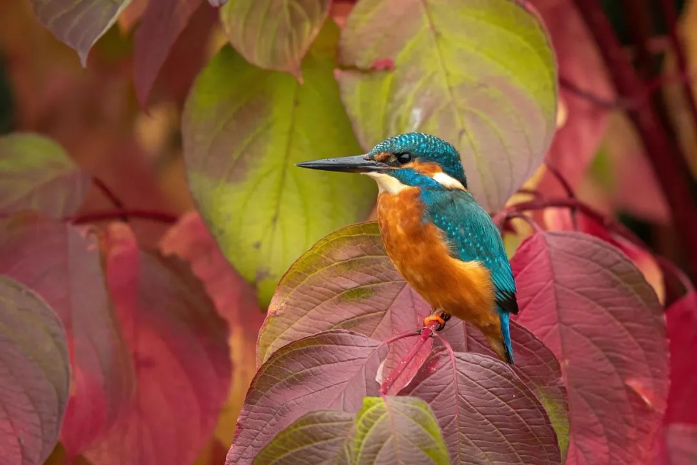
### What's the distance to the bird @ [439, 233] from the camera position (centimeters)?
58.6 cm

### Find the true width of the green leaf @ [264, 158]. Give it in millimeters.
79 mm

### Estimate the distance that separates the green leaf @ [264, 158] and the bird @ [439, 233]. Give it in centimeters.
9.3 cm

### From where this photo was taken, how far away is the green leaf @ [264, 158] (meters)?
0.624 m

